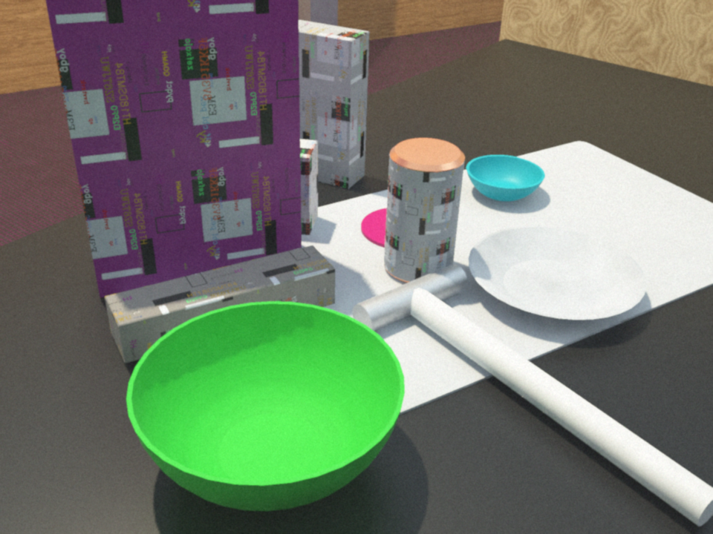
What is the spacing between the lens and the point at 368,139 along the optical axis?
1013mm

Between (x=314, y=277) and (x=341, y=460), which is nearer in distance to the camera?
(x=341, y=460)

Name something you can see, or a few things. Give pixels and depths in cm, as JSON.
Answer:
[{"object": "box", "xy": [216, 291], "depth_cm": 63.7}, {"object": "can", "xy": [422, 207], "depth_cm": 67.5}]

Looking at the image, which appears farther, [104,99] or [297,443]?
[104,99]

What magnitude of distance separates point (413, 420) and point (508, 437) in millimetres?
69

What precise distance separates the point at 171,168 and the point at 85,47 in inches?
4.66

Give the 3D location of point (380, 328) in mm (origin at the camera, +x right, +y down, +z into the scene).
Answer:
(21, 53, 663)

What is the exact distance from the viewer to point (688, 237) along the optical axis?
0.81m

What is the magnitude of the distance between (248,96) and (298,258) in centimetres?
14.6

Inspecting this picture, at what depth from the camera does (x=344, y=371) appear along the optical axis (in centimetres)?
56.7

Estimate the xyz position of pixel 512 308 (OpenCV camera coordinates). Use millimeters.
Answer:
(140, 37, 694)

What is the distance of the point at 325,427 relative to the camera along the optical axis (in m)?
0.55

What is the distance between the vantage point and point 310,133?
0.88 metres

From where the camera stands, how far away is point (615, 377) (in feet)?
2.04

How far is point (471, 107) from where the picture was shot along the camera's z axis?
1.12 meters

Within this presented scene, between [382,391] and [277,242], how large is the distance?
0.24m

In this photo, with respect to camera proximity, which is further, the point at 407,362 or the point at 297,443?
the point at 407,362

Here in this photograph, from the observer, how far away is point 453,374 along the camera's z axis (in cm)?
61.5
